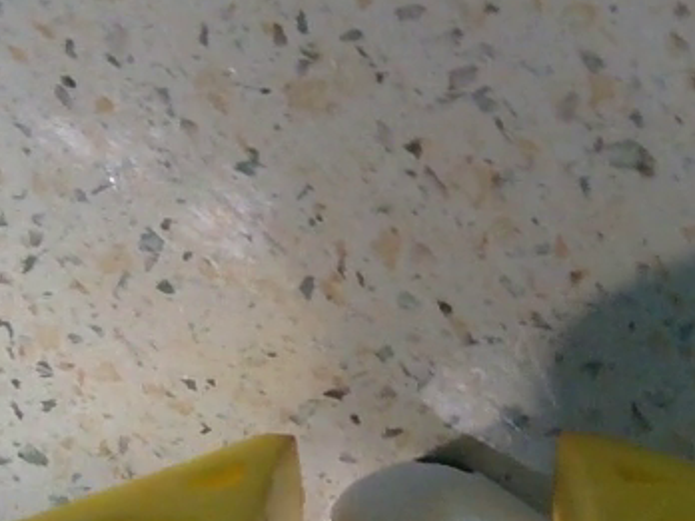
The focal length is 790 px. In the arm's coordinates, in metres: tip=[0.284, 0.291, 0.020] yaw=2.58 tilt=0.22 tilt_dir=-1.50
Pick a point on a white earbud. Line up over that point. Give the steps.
White earbud: at (392, 520)
Where the gripper would land: (434, 430)
Offset right in the image ~ -0.004 m
Offset up in the image ~ -0.006 m
Image right, in the arm's axes = (cos(yaw), sin(yaw)) = (cos(2.58), sin(2.58)) = (-0.846, 0.533)
Image up, in the arm's axes = (-sin(yaw), cos(yaw)) = (-0.533, -0.846)
Move = offset right * image right + offset up * image up = -0.004 * (-0.846, 0.533) + (-0.006) * (-0.533, -0.846) = (0.007, 0.003) m
Goal = tip + move = (0.284, 0.291) + (0.007, 0.003) = (0.291, 0.294) m
Length of the move = sqrt(0.007**2 + 0.003**2) = 0.008 m
Lined up before moving (within 0.02 m)? 0.008 < 0.02, so yes
